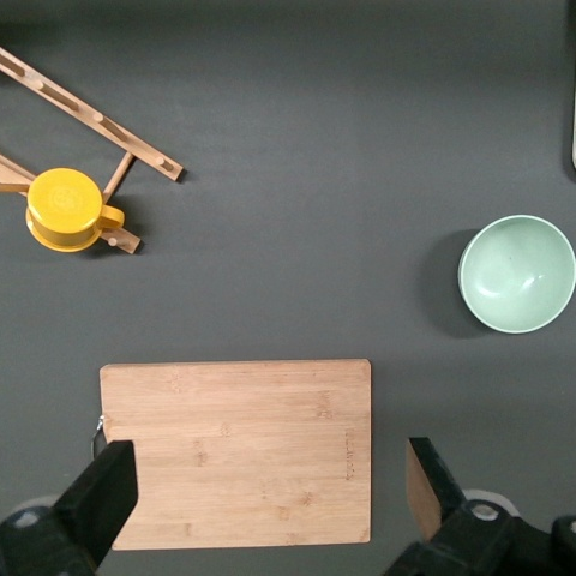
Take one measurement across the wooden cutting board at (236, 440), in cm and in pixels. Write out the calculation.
Actual span ≈ 24.0 cm
Edge pixels: (235, 363), (239, 546)
Span in the image = √((239 − 235)² + (546 − 363)²) = 183 px
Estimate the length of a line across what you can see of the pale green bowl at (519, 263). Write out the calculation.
Actual span ≈ 13.4 cm
Edge pixels: (493, 224), (544, 326)
Span in the image = √((544 − 493)² + (326 − 224)²) = 114 px
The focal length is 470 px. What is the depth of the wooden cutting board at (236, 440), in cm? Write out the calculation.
Distance from the camera = focal length × actual span / span in the image = 470 × 24.0 / 183 = 61.6 cm
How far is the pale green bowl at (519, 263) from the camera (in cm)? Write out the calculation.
Distance from the camera = focal length × actual span / span in the image = 470 × 13.4 / 114 = 55.2 cm
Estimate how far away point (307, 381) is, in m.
0.573
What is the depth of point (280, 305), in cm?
57.8
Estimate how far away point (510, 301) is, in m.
0.572
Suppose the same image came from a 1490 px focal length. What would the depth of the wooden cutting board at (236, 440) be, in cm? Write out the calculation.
Distance from the camera = focal length × actual span / span in the image = 1490 × 24.0 / 183 = 195.4 cm
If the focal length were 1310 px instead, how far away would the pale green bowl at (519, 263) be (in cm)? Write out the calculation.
Distance from the camera = focal length × actual span / span in the image = 1310 × 13.4 / 114 = 154.0 cm
